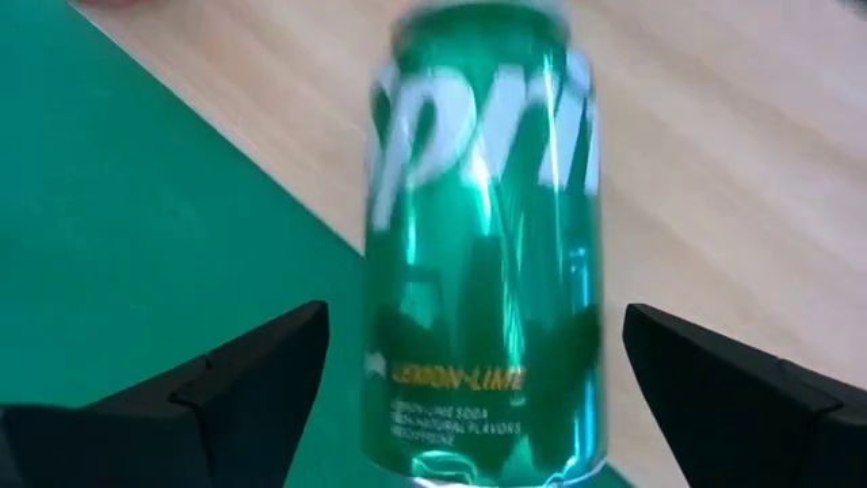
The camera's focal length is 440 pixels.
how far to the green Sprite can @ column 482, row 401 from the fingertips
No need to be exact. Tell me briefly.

Measured from the fingertips, the green Sprite can @ column 482, row 401 is 0.03 m away.

